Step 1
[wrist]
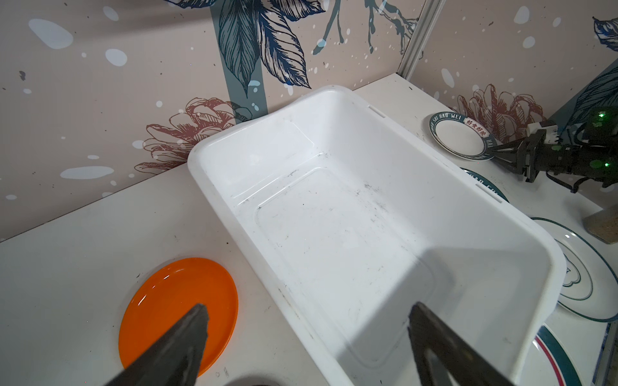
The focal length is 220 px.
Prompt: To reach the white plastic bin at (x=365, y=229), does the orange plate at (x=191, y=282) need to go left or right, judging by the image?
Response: right

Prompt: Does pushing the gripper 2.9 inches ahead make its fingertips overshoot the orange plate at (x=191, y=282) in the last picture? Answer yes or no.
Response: no

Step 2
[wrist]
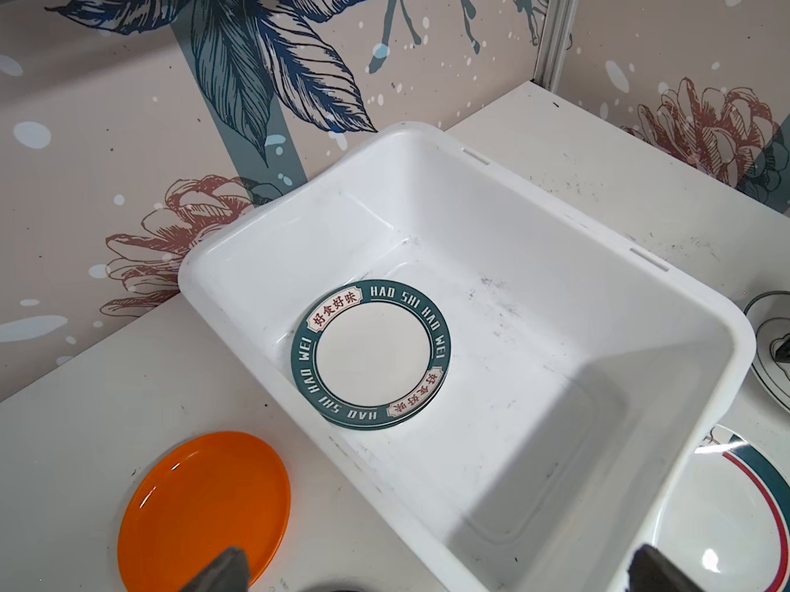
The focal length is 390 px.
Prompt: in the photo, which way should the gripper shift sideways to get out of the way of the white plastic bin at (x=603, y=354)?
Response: left

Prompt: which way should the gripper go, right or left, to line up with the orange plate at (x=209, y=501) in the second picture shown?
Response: left

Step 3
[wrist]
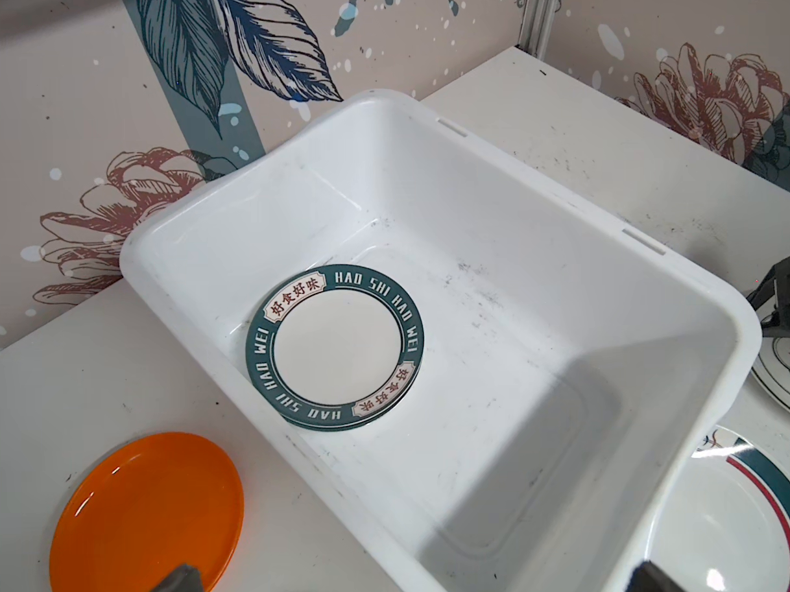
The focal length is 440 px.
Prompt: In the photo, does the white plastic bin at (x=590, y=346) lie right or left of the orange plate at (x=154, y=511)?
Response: right

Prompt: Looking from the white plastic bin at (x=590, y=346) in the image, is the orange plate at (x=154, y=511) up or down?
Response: down

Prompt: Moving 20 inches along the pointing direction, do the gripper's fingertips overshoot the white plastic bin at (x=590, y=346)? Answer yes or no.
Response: yes

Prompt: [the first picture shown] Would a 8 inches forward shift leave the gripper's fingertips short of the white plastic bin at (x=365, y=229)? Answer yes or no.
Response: yes

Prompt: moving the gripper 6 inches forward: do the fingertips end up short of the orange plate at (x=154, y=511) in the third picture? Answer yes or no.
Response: yes

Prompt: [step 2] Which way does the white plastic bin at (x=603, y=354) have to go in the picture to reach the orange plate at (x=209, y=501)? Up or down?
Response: down

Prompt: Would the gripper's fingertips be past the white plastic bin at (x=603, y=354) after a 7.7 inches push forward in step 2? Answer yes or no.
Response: no

